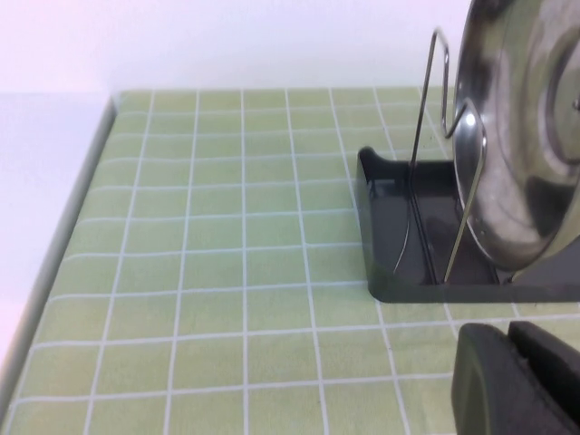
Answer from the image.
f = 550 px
> how much deeper in the frame is the point at x=430, y=18 than the point at x=332, y=384
In this image, the point at x=430, y=18 is behind the point at x=332, y=384 by roughly 20.7 cm.
> How far does the spot located at x=530, y=137 lie from the point of view of this shot?
The distance between the lens and the spot located at x=530, y=137 is 39.2 cm.
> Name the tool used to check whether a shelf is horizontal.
a spirit level
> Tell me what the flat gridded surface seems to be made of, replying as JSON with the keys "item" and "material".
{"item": "flat gridded surface", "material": "ceramic tile"}
> Tell me how far into the scene the point at x=576, y=370 sits, measured from the camera.
The point at x=576, y=370 sits 8.9 cm from the camera.
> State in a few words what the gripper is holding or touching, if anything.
nothing that can be seen
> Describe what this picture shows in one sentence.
A black rack with thin wire loops holds shiny round dishes or lids on a pale green tiled surface with white grout, with part of a dark gripper at the lower right.
